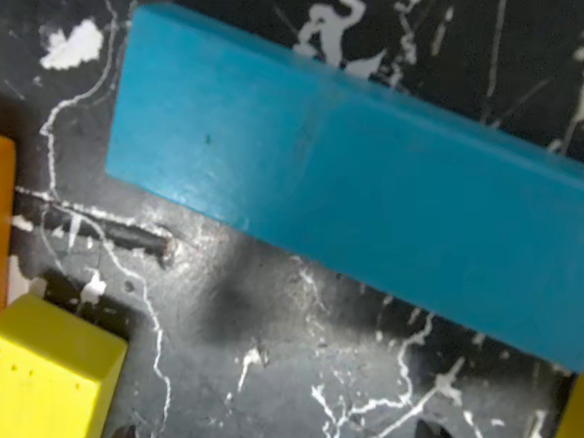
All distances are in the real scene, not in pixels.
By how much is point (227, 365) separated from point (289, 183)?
0.178 feet

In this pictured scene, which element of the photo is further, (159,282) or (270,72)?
(159,282)

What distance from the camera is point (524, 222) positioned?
0.249 feet

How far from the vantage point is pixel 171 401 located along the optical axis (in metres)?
0.124

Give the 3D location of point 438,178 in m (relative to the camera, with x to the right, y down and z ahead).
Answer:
(0.023, -0.006, 0.076)

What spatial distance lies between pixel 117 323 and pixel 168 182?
49mm

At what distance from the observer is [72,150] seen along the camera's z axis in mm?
102

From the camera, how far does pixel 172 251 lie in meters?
0.107

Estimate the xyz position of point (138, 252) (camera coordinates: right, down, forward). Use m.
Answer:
(-0.035, 0.007, 0.109)

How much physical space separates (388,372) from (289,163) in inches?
2.13

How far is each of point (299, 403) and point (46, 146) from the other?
0.079 metres

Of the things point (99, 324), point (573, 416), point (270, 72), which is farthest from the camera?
point (99, 324)

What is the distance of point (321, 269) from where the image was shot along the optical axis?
102 mm

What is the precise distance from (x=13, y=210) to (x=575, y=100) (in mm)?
118

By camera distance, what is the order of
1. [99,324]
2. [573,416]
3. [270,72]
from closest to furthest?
[270,72] < [573,416] < [99,324]

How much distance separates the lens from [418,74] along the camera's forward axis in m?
0.084

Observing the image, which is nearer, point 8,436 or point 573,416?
point 573,416

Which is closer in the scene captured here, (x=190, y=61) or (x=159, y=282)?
(x=190, y=61)

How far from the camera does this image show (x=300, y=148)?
0.254ft

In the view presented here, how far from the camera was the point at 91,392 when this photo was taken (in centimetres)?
10.8

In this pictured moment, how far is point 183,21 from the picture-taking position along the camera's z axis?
74mm

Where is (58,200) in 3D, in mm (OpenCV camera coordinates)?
(-53, -4, 108)

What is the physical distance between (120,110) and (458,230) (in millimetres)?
59
